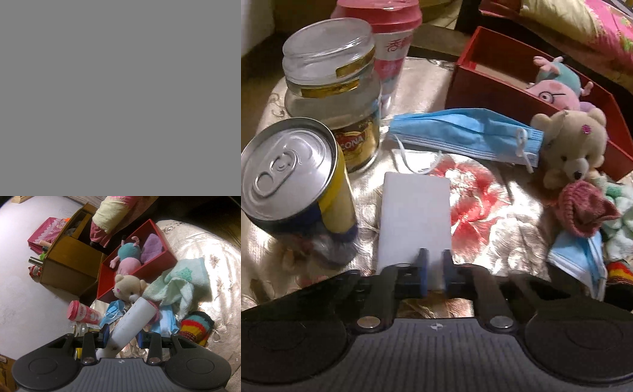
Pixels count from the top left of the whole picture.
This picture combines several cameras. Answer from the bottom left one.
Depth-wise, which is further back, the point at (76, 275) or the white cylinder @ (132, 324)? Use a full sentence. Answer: Between the point at (76, 275) and the white cylinder @ (132, 324), the more distant from the lens is the point at (76, 275).
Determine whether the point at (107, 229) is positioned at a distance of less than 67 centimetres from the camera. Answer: yes
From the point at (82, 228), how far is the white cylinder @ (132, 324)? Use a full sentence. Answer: The 3D distance between the point at (82, 228) and the white cylinder @ (132, 324) comes to 125.6 centimetres.
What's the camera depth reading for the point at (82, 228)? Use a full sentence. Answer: The distance between the lens and the point at (82, 228) is 97.9 centimetres.
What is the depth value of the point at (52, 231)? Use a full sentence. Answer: The point at (52, 231) appears at a camera distance of 107.3 centimetres.
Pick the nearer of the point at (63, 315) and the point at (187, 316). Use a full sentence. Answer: Comparing the point at (63, 315) and the point at (187, 316), the smaller distance from the camera belongs to the point at (187, 316).
